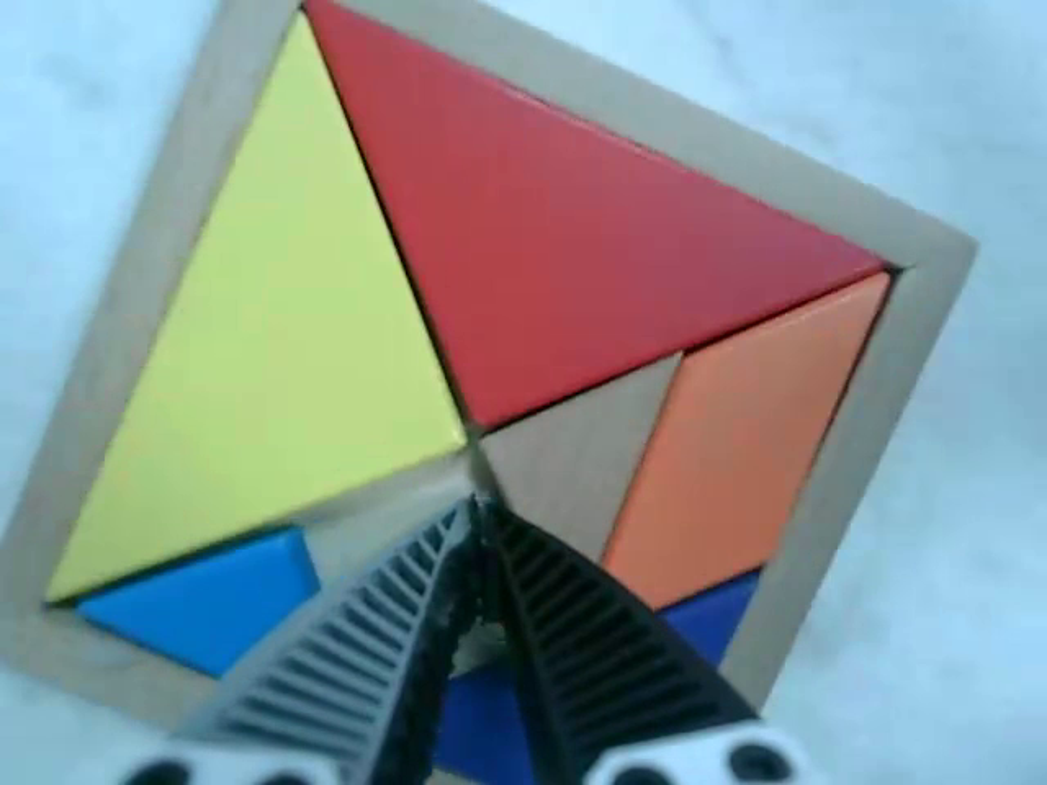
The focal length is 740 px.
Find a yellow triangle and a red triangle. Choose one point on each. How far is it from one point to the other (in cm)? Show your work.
Yellow triangle: pixel (277, 342), depth ≈ 12.2 cm
Red triangle: pixel (575, 229), depth ≈ 12.1 cm
Difference across the image ≈ 5.3 cm
Depth difference = 12.2 - 12.1 = 0.1 cm
Distance = √(difference across the image² + depth difference²) = √(5.3² + 0.1²) = 5.3 cm
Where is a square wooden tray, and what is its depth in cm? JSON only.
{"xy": [172, 213], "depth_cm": 12.0}
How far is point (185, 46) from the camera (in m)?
0.119
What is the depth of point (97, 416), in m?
0.123
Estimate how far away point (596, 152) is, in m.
0.121
